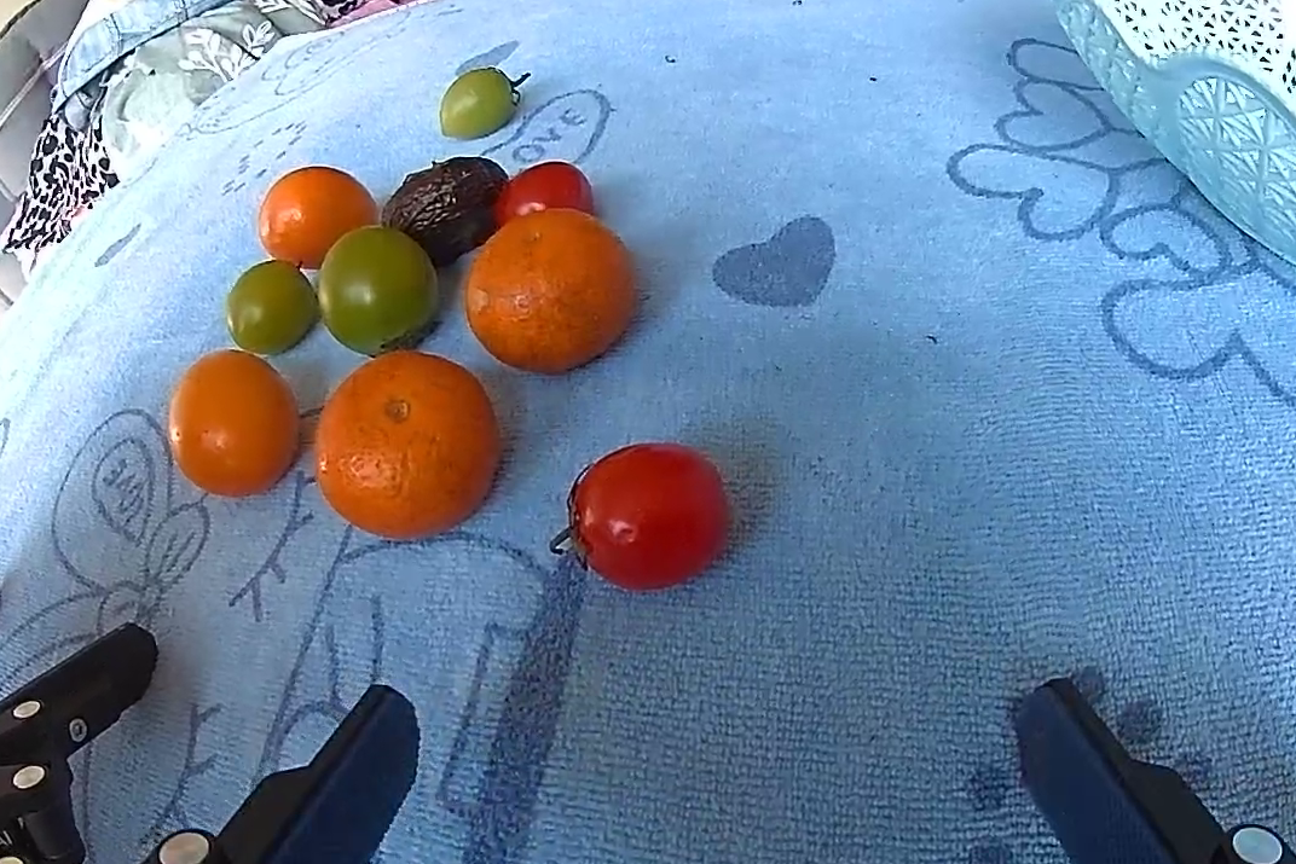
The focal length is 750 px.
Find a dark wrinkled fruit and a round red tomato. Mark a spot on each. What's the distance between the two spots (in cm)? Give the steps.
Dark wrinkled fruit: pixel (446, 208), depth ≈ 18.5 cm
Round red tomato: pixel (647, 508), depth ≈ 12.2 cm
Gap across the image ≈ 10.1 cm
Depth gap = 18.5 − 12.2 = 6.3 cm
Straight-line distance = √(gap across the image² + depth gap²) = √(10.1² + 6.3²) = 11.9 cm
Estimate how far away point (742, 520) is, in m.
0.140
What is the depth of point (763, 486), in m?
0.143
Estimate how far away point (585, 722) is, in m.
0.122
